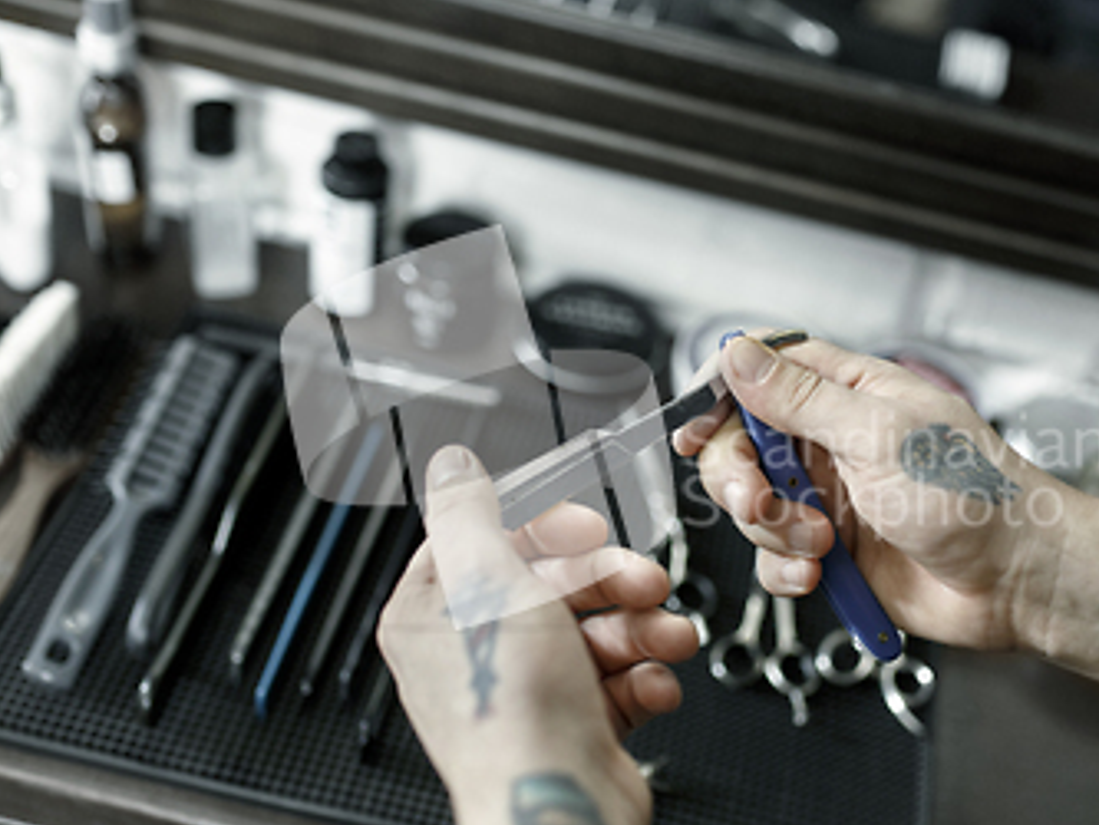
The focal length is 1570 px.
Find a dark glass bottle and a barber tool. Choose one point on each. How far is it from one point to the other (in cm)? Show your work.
Dark glass bottle: pixel (113, 123), depth ≈ 79.4 cm
Barber tool: pixel (133, 499), depth ≈ 73.0 cm
Offset in the image plane ≈ 19.0 cm
Depth offset = 79.4 - 73.0 = 6.4 cm
Distance = √(offset in the image plane² + depth offset²) = √(19.0² + 6.4²) = 20.0 cm
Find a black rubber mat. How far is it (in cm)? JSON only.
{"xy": [305, 760], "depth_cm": 68.2}
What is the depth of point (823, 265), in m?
0.876
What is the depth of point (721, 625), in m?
0.768
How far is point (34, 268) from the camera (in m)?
0.834
